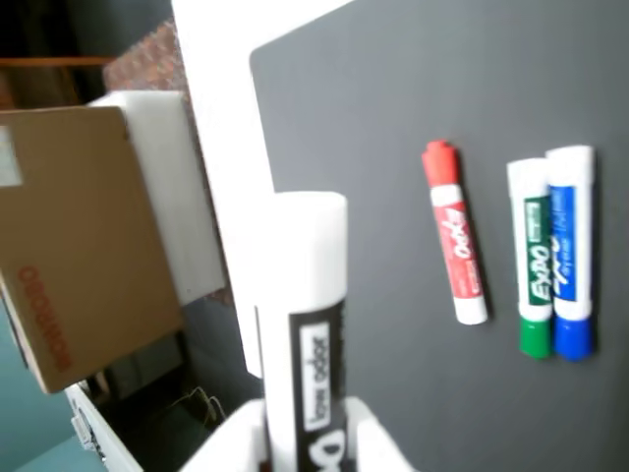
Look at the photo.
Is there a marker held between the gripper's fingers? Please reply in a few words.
Yes, there is.

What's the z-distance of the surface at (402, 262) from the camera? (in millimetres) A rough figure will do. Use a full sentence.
The camera is separated from the surface at (402, 262) by 272 mm.

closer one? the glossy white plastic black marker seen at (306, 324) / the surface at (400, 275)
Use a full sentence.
Between the glossy white plastic black marker seen at (306, 324) and the surface at (400, 275), the one more in the foreground is the glossy white plastic black marker seen at (306, 324).

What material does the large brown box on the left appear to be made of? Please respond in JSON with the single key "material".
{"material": "cardboard"}

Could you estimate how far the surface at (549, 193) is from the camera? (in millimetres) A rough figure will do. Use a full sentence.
From where the picture was taken, the surface at (549, 193) is about 187 mm away.

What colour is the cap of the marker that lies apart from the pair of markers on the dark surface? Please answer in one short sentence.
The cap of that marker is red.

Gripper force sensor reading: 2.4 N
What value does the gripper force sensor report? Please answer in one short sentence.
The gripper force sensor reports 2.4 N.

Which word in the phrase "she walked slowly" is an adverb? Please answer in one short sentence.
The adverb in the phrase is "slowly".

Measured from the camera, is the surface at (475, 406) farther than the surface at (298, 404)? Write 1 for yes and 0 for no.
1

